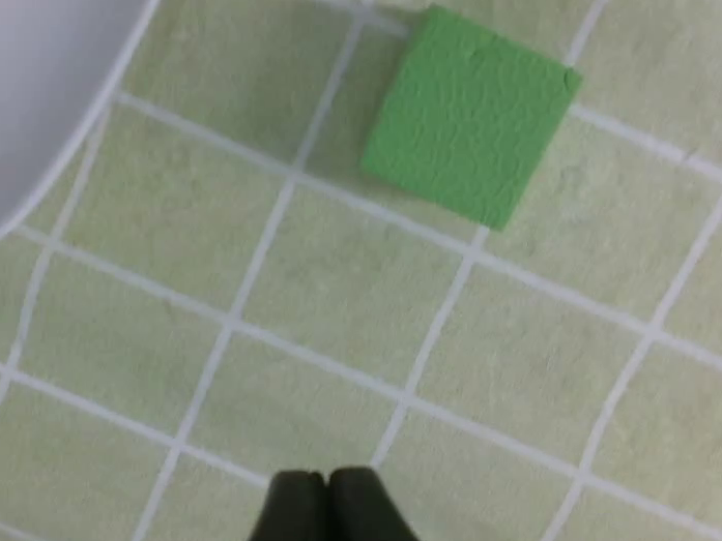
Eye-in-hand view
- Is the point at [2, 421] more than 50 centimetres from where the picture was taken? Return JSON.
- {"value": false}
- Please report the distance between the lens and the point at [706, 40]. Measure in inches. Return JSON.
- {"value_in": 8.8}
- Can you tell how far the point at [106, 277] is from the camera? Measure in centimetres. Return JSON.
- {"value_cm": 23.0}
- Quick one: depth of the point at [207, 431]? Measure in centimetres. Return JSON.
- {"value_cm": 23.8}
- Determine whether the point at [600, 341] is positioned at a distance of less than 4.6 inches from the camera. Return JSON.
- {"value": false}
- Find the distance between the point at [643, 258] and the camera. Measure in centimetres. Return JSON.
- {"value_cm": 23.3}
